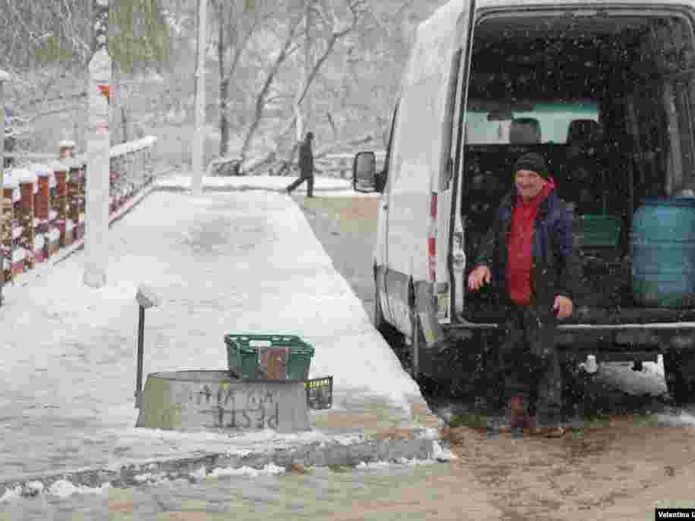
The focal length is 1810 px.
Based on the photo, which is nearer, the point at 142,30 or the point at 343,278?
the point at 343,278

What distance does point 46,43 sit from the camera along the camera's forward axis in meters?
24.5

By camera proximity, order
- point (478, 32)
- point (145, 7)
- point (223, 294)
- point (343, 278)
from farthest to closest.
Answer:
point (145, 7) → point (343, 278) → point (223, 294) → point (478, 32)

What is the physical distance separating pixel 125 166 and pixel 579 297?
2285cm

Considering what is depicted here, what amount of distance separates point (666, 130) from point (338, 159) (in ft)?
180

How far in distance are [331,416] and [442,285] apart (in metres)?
1.06

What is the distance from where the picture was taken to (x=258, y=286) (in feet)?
58.1

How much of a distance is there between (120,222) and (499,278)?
62.9ft

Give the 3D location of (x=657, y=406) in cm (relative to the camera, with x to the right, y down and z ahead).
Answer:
(192, 90, 1117)

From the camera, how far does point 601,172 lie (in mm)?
13050

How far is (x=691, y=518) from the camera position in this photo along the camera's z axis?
752cm

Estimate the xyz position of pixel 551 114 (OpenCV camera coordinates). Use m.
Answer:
(1.48, -1.06, 13.08)

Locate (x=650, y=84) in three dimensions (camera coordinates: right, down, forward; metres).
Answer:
(2.02, -1.18, 12.06)

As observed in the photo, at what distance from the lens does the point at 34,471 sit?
311 inches

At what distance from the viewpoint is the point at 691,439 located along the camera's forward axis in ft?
32.0

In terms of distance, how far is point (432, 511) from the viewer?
7.65m

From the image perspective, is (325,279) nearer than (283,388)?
No

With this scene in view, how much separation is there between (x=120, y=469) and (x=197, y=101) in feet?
128

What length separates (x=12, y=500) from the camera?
25.0 feet

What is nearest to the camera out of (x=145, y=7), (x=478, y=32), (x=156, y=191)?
(x=478, y=32)

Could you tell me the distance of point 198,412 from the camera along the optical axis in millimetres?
9010

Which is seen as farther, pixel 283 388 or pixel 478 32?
pixel 478 32

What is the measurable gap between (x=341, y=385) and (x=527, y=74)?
3.67m
